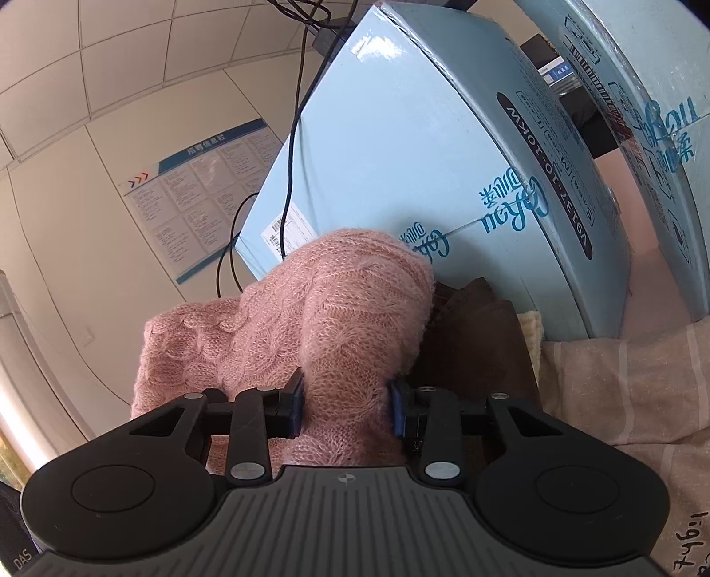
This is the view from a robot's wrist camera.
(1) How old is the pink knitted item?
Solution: The photo can't show how old the pink knitted item is.
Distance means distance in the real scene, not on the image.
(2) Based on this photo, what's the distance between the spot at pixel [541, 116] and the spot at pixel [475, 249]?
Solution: 11.2 centimeters
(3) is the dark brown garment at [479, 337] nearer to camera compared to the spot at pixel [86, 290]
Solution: yes
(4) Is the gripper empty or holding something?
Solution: The gripper is holding something between its fingers.
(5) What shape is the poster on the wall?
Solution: The poster on the wall is rectangular.
